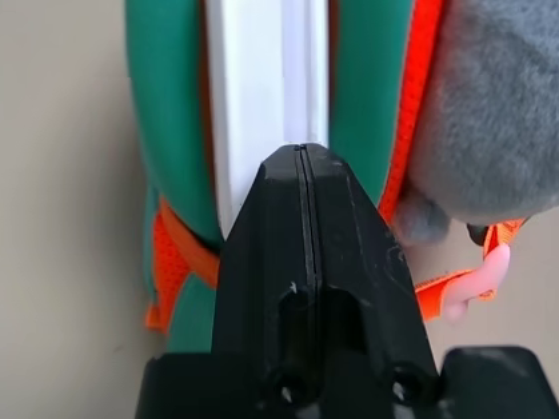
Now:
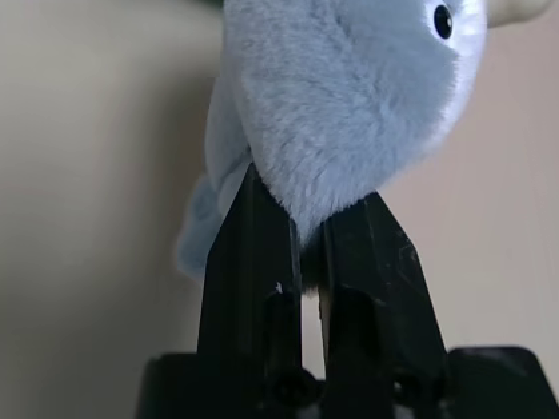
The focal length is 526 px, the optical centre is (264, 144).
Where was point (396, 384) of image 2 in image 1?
on the gripper
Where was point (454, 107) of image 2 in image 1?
moved
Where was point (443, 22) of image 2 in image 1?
moved
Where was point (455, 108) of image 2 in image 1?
moved
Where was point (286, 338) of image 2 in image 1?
on the gripper
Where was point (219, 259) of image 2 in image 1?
on the gripper
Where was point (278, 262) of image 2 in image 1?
on the gripper
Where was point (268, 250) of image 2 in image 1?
on the gripper
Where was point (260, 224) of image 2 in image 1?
on the gripper
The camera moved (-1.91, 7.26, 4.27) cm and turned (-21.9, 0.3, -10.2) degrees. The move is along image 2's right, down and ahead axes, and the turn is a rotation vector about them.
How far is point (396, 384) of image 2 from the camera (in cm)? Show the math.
Same point in image 1: it moves with the camera, so can't triangulate
Depth ≈ 6.4 cm
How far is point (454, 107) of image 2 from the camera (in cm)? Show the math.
Same point in image 1: it moved, so can't triangulate
Depth ≈ 9.2 cm
